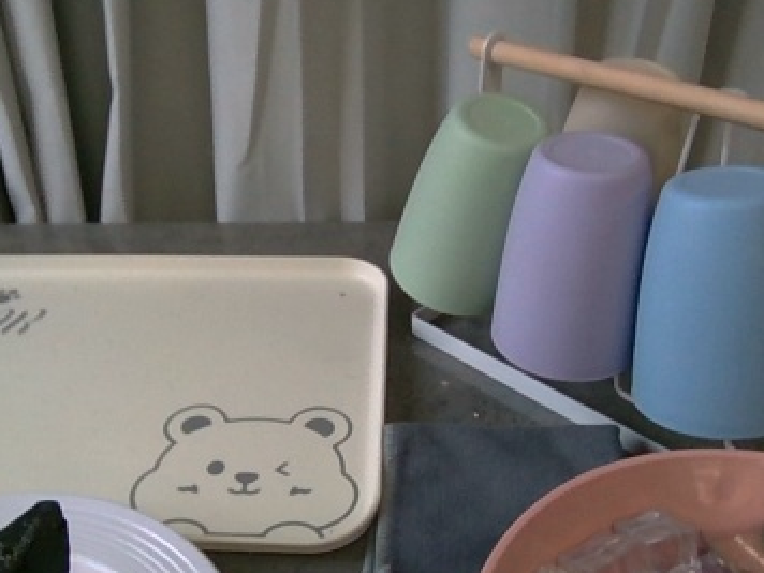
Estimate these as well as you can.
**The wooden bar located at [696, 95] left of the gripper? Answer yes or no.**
no

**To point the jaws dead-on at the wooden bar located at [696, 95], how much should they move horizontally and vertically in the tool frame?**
To line the gripper up with the wooden bar located at [696, 95] in its own frame, it should move 156 mm to the right and 34 mm down.

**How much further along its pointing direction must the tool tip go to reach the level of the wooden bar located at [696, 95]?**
338 mm along the approach axis.

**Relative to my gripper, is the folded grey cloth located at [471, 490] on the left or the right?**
The answer is right.

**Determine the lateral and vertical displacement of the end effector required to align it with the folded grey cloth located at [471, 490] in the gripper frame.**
Move the gripper 48 mm to the right and 200 mm down.

